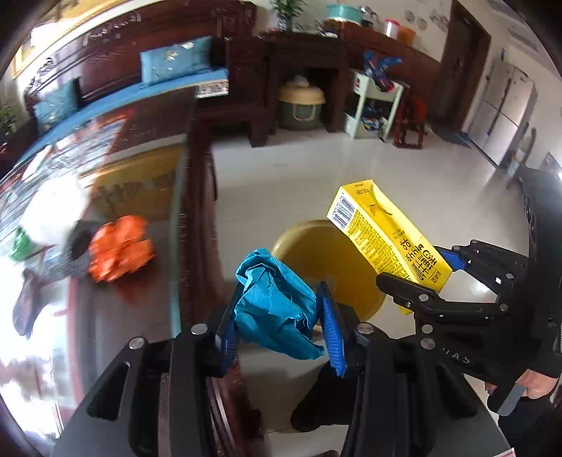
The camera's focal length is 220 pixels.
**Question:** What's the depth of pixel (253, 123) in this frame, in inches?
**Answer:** 43 in

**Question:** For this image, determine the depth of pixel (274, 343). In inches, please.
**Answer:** 4 in

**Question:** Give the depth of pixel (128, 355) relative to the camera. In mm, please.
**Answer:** 53 mm

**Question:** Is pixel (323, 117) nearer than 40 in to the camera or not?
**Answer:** nope

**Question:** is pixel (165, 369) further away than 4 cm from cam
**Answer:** yep

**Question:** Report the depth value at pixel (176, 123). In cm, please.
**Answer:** 35 cm

